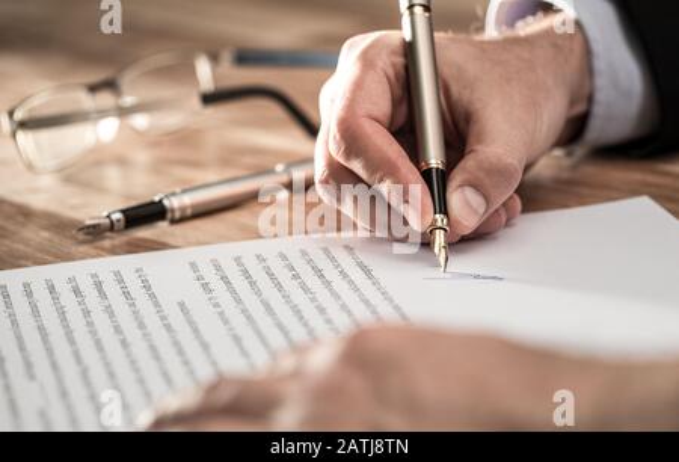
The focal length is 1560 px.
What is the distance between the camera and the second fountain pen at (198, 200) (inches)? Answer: 24.6
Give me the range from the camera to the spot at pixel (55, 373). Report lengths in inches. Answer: 19.4
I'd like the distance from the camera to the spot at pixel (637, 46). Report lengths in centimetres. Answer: 69.3
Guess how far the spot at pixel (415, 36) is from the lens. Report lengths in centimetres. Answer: 60.8
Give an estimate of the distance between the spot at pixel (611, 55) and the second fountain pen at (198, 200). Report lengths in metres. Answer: 0.198
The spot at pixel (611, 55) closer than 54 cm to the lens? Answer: no
